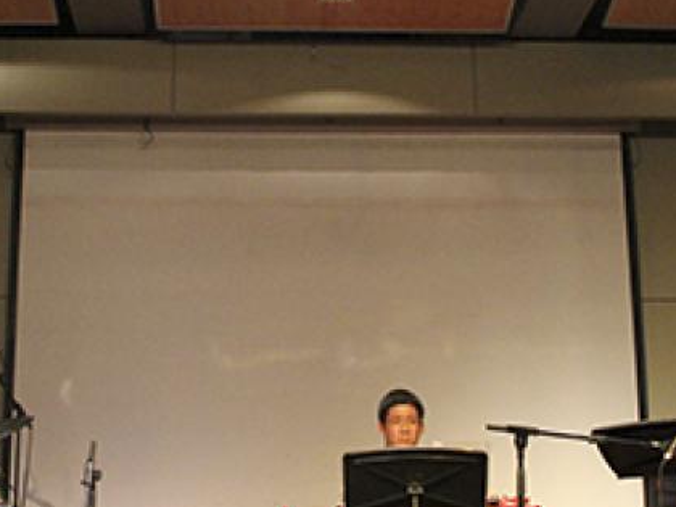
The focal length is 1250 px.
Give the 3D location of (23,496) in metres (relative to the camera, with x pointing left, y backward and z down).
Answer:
(1.57, -6.15, 1.21)

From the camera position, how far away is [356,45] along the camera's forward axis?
6728mm

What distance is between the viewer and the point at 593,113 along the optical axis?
6.67m

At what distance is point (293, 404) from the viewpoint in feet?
21.0

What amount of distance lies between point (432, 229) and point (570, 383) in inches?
42.5

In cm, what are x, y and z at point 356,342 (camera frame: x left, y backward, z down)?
(-10, -651, 46)

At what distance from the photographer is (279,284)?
6.57 m

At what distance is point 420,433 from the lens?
18.0 ft

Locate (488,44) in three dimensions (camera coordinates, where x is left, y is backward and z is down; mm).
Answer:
(-803, -6780, -1119)

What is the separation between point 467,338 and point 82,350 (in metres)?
2.00

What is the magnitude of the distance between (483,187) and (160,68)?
6.03 ft

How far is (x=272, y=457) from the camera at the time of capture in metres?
6.31

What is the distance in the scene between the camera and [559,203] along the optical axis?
6.76 metres

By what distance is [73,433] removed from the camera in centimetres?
625

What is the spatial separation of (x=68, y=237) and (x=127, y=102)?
0.78m

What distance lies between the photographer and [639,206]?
22.6ft

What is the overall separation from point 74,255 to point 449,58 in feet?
7.36

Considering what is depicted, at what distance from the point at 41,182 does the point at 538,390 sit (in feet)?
9.28
